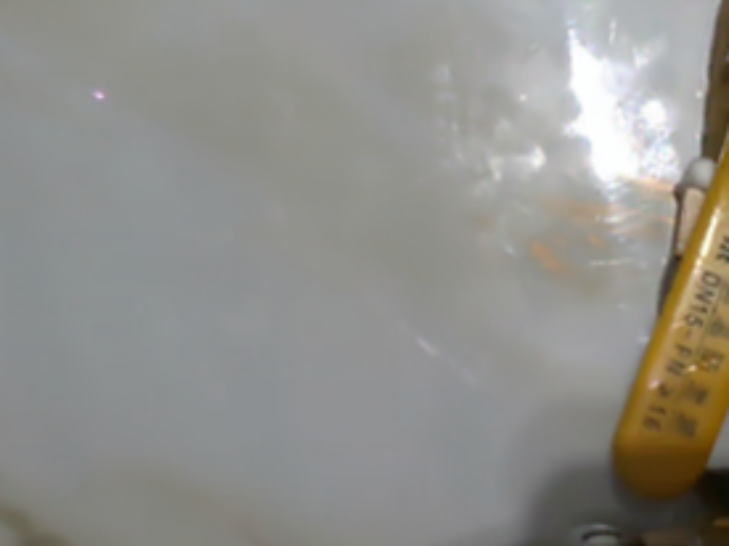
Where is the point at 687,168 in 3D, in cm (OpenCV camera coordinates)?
(7.2, -2.3, 26.2)

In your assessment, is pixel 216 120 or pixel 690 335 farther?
pixel 216 120

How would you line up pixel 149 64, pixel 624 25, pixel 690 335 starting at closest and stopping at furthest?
pixel 690 335 → pixel 624 25 → pixel 149 64

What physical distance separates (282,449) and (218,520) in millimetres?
22

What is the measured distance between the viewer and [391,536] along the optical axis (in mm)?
274

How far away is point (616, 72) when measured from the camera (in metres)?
0.265

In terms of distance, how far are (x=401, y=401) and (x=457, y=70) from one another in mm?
77

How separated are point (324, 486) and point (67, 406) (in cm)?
6.2

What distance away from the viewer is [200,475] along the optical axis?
0.282 meters

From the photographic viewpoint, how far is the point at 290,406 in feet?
0.914

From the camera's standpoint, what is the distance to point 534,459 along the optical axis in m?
0.268

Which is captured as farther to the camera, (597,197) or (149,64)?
(149,64)

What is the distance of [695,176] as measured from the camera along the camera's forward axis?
240mm

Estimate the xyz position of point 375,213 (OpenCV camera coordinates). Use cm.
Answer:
(0.2, -1.4, 27.6)

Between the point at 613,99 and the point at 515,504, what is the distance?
0.094m

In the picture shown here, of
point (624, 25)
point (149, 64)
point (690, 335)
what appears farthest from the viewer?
point (149, 64)

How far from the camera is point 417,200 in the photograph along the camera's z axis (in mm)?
274

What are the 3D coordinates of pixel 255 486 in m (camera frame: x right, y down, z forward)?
(-0.024, 0.048, 0.280)

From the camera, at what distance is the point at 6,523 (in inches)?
11.46

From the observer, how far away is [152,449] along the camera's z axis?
0.934 feet

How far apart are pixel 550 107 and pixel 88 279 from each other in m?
0.113

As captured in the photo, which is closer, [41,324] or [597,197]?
[597,197]

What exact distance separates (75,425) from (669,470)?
14.0cm
